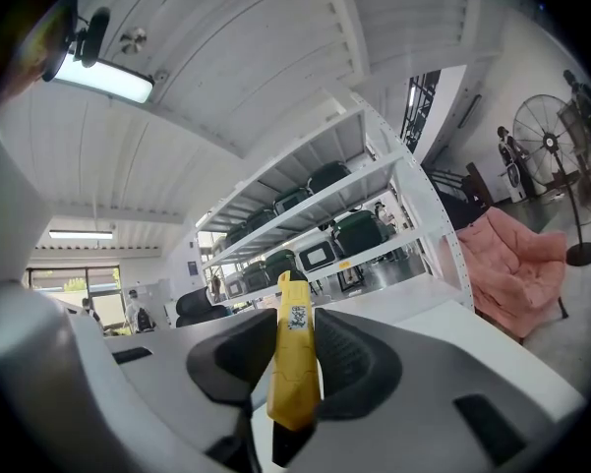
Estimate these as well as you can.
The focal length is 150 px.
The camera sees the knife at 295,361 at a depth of 83 mm.
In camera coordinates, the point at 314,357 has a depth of 88 mm.
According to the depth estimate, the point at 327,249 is 1025 mm from the camera.
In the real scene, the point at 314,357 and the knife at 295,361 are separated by 14 mm, point to point.
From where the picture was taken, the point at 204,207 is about 2835 mm away.
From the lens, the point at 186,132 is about 1200 mm away.
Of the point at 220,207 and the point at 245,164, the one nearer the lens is the point at 220,207.
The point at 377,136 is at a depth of 1123 mm.
